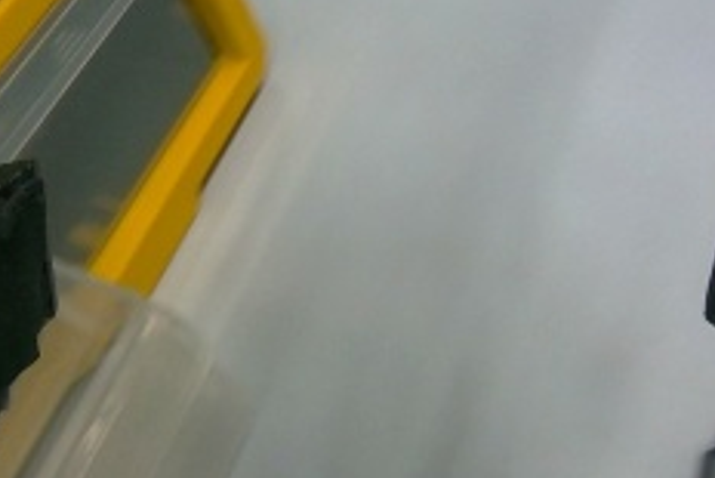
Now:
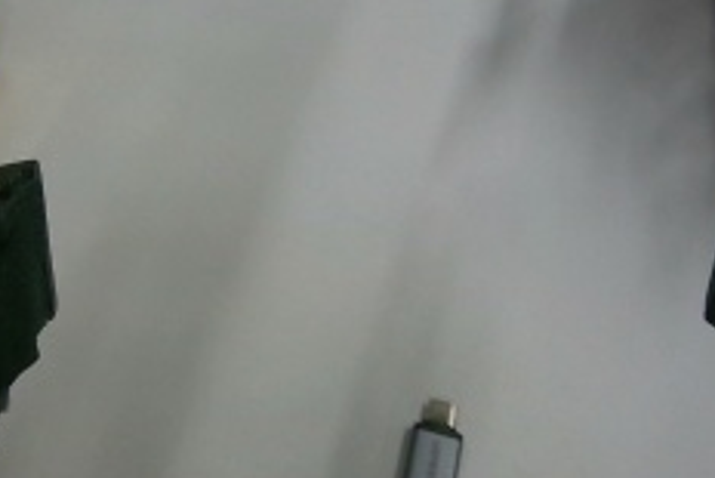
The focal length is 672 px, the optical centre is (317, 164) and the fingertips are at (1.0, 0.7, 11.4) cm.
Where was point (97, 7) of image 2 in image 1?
[360, 20]
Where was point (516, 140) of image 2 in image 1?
out of view
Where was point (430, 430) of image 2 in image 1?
out of view
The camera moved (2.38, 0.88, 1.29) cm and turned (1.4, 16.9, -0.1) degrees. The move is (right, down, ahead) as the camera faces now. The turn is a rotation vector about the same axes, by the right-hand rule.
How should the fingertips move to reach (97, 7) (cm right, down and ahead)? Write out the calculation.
Same point in image 1: (360, 20)
Lens distortion: small
With the camera's turn undone = (360, 20) rotated by (-1.4, -16.9, 0.1) degrees = (159, 34)
Disparity in x = 159 - 97 = 62 px
Pixels from centre = 159 - 317 = -158 px
Depth = (focal length * move right - pixels from centre * move ahead) / disparity = (672 * 2.38 - (-158) * 1.29) / 62 = (1599.36 - (-203.82)) / 62 = 1803.18 / 62 = 29.1 cm
Right of the camera = (x - centre x) * depth / focal length = (97 - 317) * 29.1 / 672 = -9.5 cm
Down from the camera = (y - centre y) * depth / focal length = (7 - 164) * 29.1 / 672 = -6.8 cm
From the fingertips = (right, down, depth) - fingertips = (-9.5, -6.8, 29.1) - (1.0, 0.7, 11.4) = (-10.5, -7.5, 17.7) cm
Would closing now pinch that exact spot? no
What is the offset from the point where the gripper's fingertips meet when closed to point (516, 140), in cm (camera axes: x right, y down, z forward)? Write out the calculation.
Same point in image 1: out of view, so can't triangulate
Depth by eye: about 25.2 cm
Right of the camera = (x - centre x) * depth / focal length = (516 - 317) * 25.2 / 672 = 7.5 cm
Down from the camera = (y - centre y) * depth / focal length = (140 - 164) * 25.2 / 672 = -0.9 cm
From the fingertips = (right, down, depth) - fingertips = (7.5, -0.9, 25.2) - (1.0, 0.7, 11.4) = (6.5, -1.6, 13.8) cm
Would closing now pinch that exact spot? no
